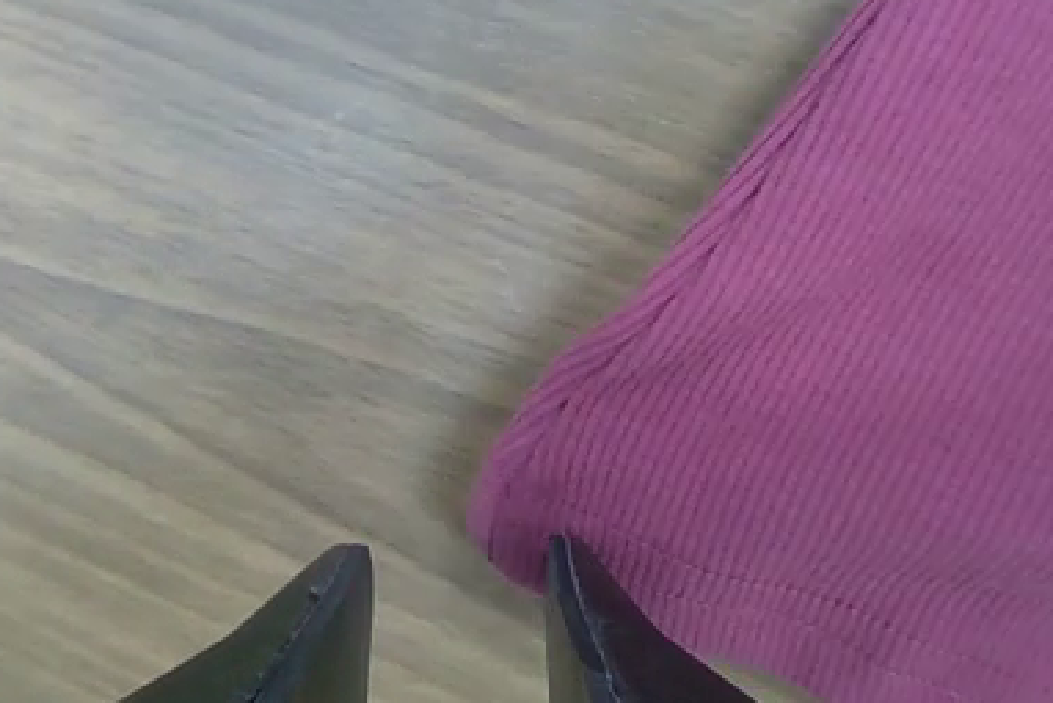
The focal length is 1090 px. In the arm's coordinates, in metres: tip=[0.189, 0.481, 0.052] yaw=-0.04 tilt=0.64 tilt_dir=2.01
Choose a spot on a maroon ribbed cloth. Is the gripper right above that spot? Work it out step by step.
Maroon ribbed cloth: pixel (968, 434)
Going straight down, the gripper lands at: (487, 533)
Error right in the image ~ 0.064 m
Error up in the image ~ 0.021 m
Image right, in the arm's axes = (cos(yaw), sin(yaw)) = (cos(-0.04), sin(-0.04)) = (0.999, -0.040)
Image up, in the arm's axes = (-sin(yaw), cos(yaw)) = (0.040, 0.999)
Move = error right * image right + error up * image up = 0.064 * (0.999, -0.040) + 0.021 * (0.040, 0.999) = (0.065, 0.018) m
Target = tip + move = (0.189, 0.481) + (0.065, 0.018) = (0.254, 0.499) m
Length of the move = sqrt(0.065**2 + 0.018**2) = 0.067 m
Lined up (within 0.02 m)? 0.067 >= 0.02, so no
